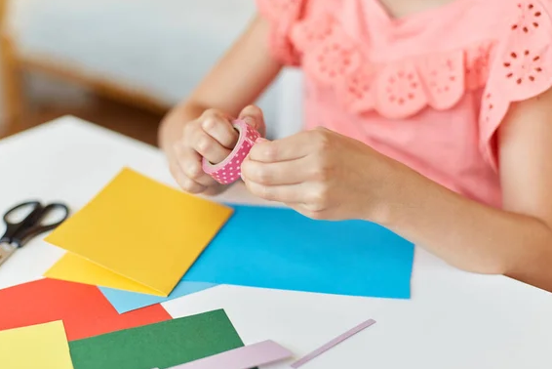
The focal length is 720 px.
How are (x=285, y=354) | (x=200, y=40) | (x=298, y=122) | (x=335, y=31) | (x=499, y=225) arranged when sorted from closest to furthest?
(x=285, y=354) < (x=499, y=225) < (x=335, y=31) < (x=298, y=122) < (x=200, y=40)

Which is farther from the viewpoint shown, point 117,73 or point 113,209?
point 117,73

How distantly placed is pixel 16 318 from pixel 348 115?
0.50 meters

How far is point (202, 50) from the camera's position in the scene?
1.88m

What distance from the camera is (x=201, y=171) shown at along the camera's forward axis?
76cm

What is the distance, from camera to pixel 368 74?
0.90 m

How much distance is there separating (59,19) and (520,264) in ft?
5.64

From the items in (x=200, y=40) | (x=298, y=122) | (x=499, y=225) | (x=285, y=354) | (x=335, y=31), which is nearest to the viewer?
(x=285, y=354)

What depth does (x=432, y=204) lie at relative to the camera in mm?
699

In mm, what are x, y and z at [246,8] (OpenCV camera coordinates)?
(-81, -479, 1959)

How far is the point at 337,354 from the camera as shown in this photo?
0.60m

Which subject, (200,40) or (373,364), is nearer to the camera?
(373,364)

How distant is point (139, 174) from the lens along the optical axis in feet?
2.80

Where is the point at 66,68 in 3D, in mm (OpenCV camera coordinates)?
(-640, -354, 2198)

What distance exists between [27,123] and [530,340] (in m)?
2.04

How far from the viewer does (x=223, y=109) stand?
1010 millimetres

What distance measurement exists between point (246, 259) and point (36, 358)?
23 centimetres

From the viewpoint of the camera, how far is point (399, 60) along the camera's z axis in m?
0.88

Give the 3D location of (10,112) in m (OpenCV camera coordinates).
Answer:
(-0.87, -0.23, 2.34)

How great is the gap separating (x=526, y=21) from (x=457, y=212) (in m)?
0.23

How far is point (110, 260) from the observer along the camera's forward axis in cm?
70

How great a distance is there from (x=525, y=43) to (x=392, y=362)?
0.38 metres

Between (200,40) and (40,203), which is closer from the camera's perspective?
(40,203)
